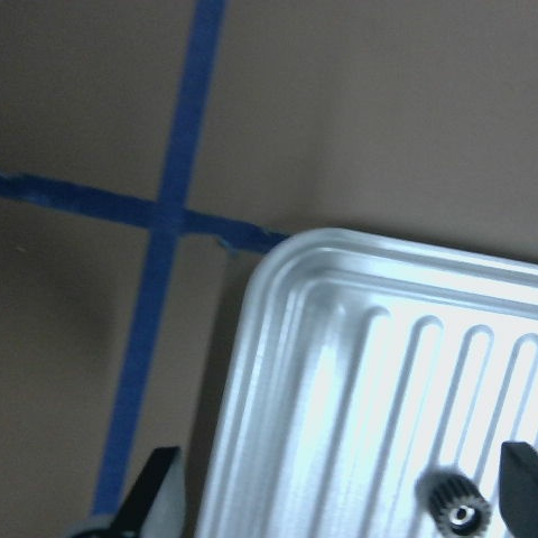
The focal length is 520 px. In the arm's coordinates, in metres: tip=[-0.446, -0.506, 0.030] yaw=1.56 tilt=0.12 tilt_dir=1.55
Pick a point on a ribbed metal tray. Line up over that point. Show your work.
Ribbed metal tray: at (390, 359)
Going straight down, the gripper lands at: (320, 414)
Gap right in the picture ≈ 0.027 m
Gap up in the picture ≈ 0.019 m
Picture right, in the arm's axes = (cos(yaw), sin(yaw)) = (cos(1.56), sin(1.56)) = (0.011, 1.000)
Picture up, in the arm's axes = (-sin(yaw), cos(yaw)) = (-1.000, 0.011)
Move = gap right * picture right + gap up * picture up = 0.027 * (0.011, 1.000) + 0.019 * (-1.000, 0.011) = (-0.019, 0.027) m
Target = tip + move = (-0.446, -0.506) + (-0.019, 0.027) = (-0.465, -0.479) m
Distance to move = sqrt((-0.019)^2 + 0.027^2) = 0.033 m
Lined up already (within 0.02 m)? 0.033 >= 0.02, so no
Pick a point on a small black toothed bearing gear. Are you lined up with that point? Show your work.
Small black toothed bearing gear: at (460, 510)
Going straight down, the gripper lands at: (320, 414)
Gap right in the picture ≈ 0.055 m
Gap up in the picture ≈ -0.044 m
Picture right, in the arm's axes = (cos(yaw), sin(yaw)) = (cos(1.56), sin(1.56)) = (0.011, 1.000)
Picture up, in the arm's axes = (-sin(yaw), cos(yaw)) = (-1.000, 0.011)
Move = gap right * picture right + gap up * picture up = 0.055 * (0.011, 1.000) + (-0.044) * (-1.000, 0.011) = (0.045, 0.055) m
Target = tip + move = (-0.446, -0.506) + (0.045, 0.055) = (-0.401, -0.451) m
Distance to move = sqrt(0.045^2 + 0.055^2) = 0.071 m
Lined up (within 0.02 m)? 0.071 >= 0.02, so no
